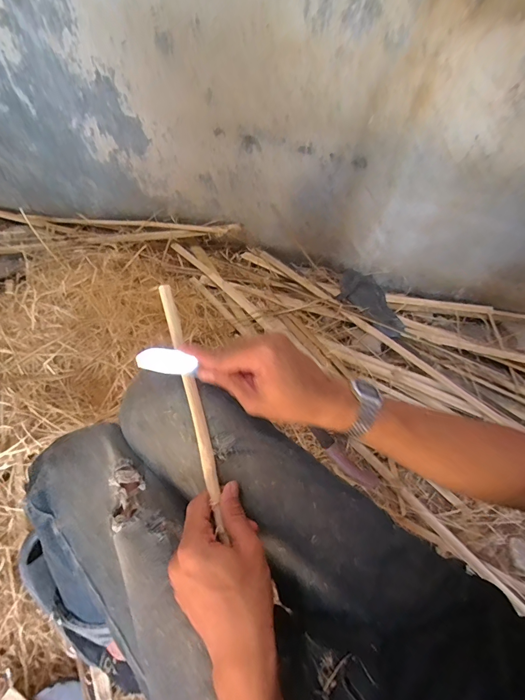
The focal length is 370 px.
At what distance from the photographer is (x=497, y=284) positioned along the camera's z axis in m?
1.068

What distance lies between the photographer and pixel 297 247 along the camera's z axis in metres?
1.108

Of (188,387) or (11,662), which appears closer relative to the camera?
(188,387)

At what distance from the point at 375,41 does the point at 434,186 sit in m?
0.334

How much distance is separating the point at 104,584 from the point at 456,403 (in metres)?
0.877

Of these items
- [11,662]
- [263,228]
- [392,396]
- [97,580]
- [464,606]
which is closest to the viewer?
[97,580]

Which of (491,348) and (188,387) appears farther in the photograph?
(491,348)

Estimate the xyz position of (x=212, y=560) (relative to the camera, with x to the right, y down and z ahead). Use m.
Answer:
(-0.040, 0.166, 0.290)

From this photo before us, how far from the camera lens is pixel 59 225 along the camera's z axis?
48.12 inches

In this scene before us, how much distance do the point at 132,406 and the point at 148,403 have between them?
24 millimetres

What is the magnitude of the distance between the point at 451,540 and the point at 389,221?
0.787 metres

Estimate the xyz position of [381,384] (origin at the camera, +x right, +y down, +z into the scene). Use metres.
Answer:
(0.318, 0.092, 0.977)

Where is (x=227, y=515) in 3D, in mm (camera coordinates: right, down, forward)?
(-31, 149, 330)

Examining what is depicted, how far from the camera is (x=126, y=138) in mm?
984

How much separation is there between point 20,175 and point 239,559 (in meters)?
1.360

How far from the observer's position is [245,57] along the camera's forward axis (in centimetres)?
77.6

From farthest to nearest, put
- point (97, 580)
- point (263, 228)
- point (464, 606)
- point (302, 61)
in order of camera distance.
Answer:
point (263, 228) → point (302, 61) → point (464, 606) → point (97, 580)

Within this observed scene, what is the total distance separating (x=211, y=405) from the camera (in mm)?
378

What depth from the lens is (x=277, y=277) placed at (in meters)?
1.098

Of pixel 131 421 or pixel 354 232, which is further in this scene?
pixel 354 232

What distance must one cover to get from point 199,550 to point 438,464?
0.818ft

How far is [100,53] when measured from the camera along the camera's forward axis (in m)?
0.836

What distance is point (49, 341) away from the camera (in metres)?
0.918
